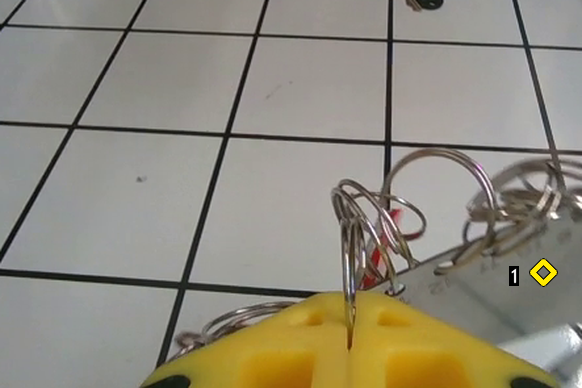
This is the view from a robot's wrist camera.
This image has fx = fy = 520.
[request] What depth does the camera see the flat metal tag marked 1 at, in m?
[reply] 0.109
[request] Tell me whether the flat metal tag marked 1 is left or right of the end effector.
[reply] right
